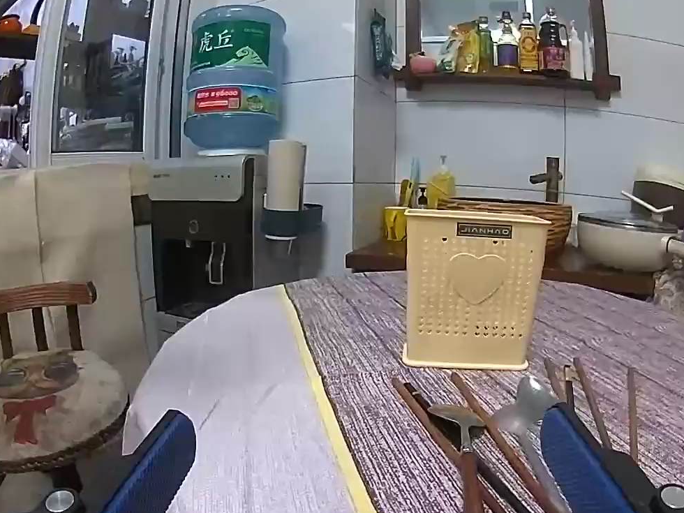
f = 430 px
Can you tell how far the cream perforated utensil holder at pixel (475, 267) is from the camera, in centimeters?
39.8

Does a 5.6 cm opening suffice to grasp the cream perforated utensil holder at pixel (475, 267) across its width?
nope

